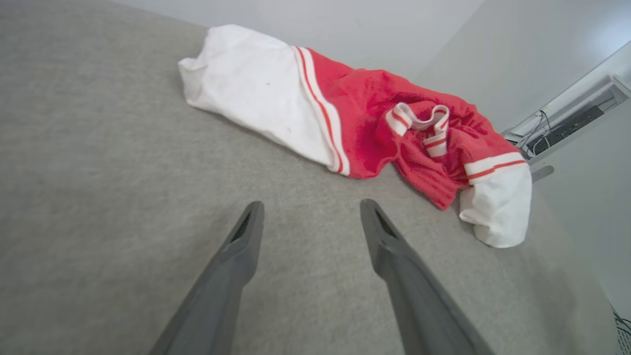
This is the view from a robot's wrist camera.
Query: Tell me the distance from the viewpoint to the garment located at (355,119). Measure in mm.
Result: Somewhere near 216 mm.
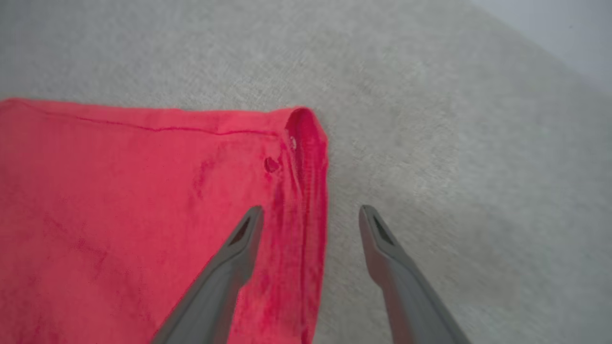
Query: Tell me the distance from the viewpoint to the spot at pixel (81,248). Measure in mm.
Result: Somewhere near 141 mm.
